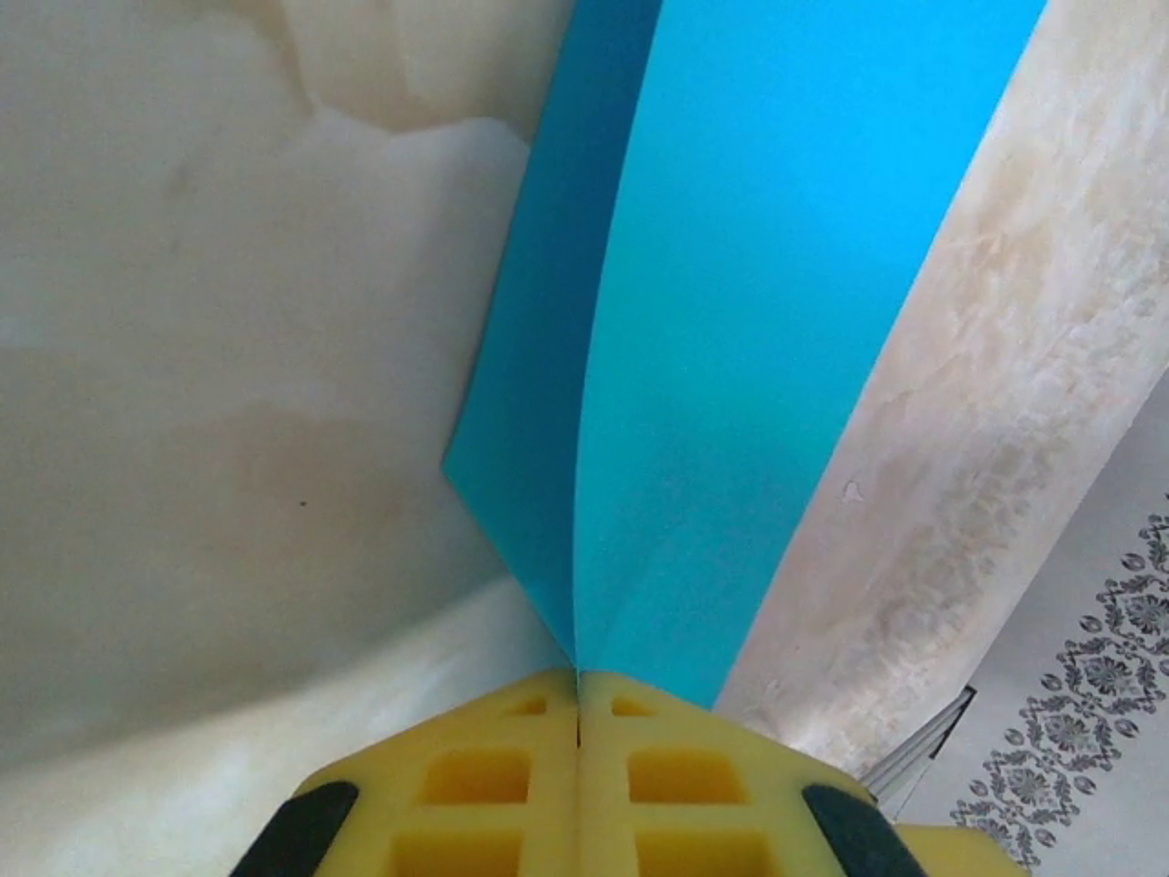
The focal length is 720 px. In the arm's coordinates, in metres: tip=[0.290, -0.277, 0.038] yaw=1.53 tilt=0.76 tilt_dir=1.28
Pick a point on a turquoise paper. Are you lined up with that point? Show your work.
Turquoise paper: pixel (720, 205)
Going straight down, the gripper lands at: (473, 604)
Offset right in the image ≈ 0.033 m
Offset up in the image ≈ 0.055 m
Image right, in the arm's axes = (cos(yaw), sin(yaw)) = (cos(1.53), sin(1.53)) = (0.041, 0.999)
Image up, in the arm's axes = (-sin(yaw), cos(yaw)) = (-0.999, 0.041)
Move = offset right * image right + offset up * image up = 0.033 * (0.041, 0.999) + 0.055 * (-0.999, 0.041) = (-0.054, 0.035) m
Target = tip + move = (0.290, -0.277) + (-0.054, 0.035) = (0.236, -0.242) m
Length of the move = sqrt((-0.054)^2 + 0.035^2) = 0.064 m
Lined up (within 0.02 m)? 0.064 >= 0.02, so no
